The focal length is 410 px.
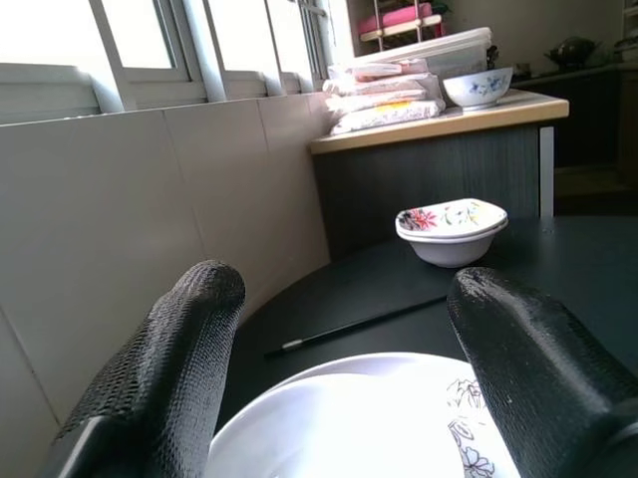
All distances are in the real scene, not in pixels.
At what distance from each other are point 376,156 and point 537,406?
694 millimetres

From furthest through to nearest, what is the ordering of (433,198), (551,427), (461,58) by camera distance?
(461,58)
(433,198)
(551,427)

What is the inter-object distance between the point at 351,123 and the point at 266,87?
186 millimetres

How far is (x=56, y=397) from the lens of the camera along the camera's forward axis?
10.89 inches

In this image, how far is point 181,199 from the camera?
0.41 metres

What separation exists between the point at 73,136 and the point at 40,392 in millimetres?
183

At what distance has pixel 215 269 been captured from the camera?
0.09 m

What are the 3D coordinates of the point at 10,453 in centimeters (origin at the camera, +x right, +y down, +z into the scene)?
(-19.3, 13.3, 24.9)

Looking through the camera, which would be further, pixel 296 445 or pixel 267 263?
pixel 267 263

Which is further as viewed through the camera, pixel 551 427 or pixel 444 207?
pixel 444 207

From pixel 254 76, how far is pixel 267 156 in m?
0.27

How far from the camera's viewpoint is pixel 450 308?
10.3 cm

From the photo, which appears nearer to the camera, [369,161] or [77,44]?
[77,44]

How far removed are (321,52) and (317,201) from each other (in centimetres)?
53.4

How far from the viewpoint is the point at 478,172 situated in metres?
0.68

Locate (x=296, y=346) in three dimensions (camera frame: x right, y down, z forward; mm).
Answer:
(-26, 110, 410)

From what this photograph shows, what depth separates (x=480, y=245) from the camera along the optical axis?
1.584ft

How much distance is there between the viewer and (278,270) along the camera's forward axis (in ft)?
1.99

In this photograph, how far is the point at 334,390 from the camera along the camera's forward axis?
10.21 inches

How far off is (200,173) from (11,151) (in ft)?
0.64

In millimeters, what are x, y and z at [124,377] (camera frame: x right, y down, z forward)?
(-30, 21, 61)

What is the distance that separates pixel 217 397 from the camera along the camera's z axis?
0.08 meters

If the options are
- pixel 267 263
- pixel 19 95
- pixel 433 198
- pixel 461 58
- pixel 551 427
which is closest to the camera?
pixel 551 427
